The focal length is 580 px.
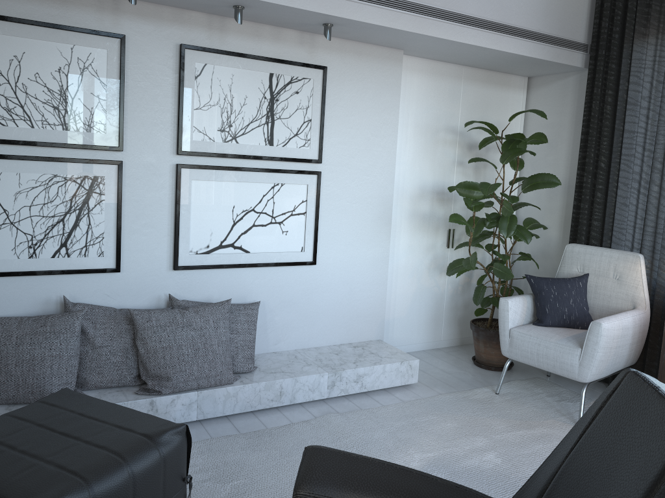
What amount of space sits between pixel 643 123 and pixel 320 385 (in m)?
2.25

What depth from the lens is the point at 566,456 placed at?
3.97 ft

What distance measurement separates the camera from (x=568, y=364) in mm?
2826

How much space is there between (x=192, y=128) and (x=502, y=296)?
7.45 feet

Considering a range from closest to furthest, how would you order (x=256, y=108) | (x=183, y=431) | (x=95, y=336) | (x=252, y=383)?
(x=183, y=431), (x=95, y=336), (x=252, y=383), (x=256, y=108)

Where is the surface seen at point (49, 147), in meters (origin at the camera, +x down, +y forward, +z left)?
(-0.34, 2.51, 1.24)

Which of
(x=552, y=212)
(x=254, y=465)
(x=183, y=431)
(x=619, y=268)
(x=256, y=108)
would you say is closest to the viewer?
(x=183, y=431)

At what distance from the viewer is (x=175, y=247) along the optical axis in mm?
2813

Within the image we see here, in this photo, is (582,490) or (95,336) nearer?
(582,490)

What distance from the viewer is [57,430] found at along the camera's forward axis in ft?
5.52

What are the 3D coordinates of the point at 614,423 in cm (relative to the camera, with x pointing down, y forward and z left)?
(38, 111, -54)

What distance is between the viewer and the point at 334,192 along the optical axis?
10.6ft

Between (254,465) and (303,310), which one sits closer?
(254,465)

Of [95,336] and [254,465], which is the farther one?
[95,336]

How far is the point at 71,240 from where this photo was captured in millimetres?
2584

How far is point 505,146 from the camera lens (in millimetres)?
3382

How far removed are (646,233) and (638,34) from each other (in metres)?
1.11

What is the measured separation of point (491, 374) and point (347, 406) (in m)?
1.07

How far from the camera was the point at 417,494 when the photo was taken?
139cm

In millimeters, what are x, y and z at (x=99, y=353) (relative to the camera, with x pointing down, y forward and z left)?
(560, 2520, 1023)

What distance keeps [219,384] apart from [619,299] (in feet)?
7.09

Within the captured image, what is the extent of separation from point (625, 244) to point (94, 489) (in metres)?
2.94

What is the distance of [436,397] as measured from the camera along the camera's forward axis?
3.05 meters
